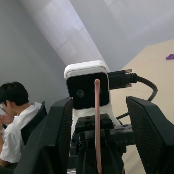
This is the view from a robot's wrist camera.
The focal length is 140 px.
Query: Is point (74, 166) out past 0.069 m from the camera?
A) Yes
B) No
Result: A
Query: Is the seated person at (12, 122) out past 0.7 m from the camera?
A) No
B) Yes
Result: B
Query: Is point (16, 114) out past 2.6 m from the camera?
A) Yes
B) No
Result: B
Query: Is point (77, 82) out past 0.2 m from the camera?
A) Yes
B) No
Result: B
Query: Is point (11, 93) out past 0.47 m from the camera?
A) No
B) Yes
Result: B
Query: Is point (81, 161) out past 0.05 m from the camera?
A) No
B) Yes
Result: B
